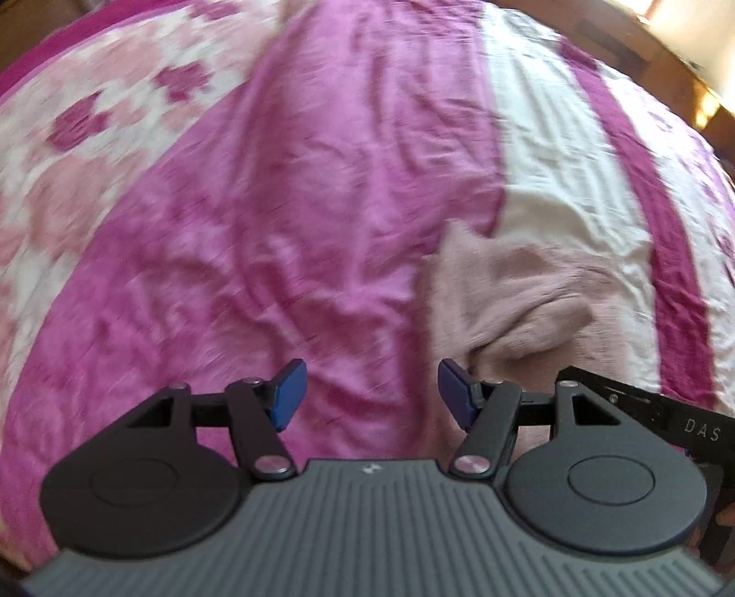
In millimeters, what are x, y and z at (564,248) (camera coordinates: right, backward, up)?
(235, -370, 43)

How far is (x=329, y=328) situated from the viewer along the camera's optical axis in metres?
0.27

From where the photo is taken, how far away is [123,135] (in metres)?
0.29

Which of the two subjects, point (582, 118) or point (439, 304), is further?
point (582, 118)

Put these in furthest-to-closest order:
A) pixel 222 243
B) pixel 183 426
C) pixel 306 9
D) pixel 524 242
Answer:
pixel 306 9
pixel 524 242
pixel 222 243
pixel 183 426

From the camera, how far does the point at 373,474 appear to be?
0.06 metres

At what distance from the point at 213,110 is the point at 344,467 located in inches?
17.28

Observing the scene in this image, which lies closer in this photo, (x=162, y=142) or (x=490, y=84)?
(x=162, y=142)

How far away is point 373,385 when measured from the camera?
260 mm

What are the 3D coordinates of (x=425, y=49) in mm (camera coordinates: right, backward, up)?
(103, -545, 453)

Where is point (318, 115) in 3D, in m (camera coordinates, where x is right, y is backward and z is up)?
(-0.061, -0.356, 0.193)

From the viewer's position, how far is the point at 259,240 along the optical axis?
293 millimetres

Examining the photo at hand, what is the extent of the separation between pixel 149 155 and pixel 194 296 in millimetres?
185

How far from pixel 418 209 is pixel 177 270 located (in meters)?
0.24

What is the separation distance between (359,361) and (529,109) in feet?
1.74

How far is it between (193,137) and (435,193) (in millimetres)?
286

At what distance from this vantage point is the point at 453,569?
0.04 metres

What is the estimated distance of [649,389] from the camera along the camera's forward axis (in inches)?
12.30

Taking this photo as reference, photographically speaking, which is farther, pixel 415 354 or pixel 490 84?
pixel 490 84

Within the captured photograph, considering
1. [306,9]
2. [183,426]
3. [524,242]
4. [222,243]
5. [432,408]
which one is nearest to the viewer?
[183,426]

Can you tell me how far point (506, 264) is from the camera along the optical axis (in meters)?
0.34

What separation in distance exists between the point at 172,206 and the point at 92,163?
0.13 m

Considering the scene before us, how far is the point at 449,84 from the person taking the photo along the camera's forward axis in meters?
0.49
